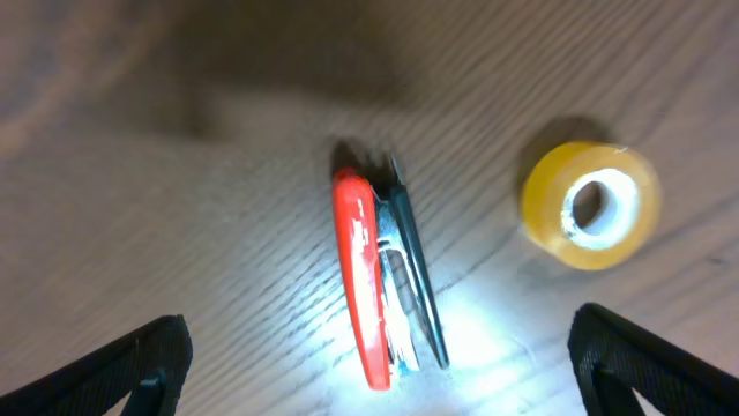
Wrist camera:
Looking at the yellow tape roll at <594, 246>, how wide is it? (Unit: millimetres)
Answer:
59 mm
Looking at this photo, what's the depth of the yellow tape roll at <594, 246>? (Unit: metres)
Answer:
0.166 m
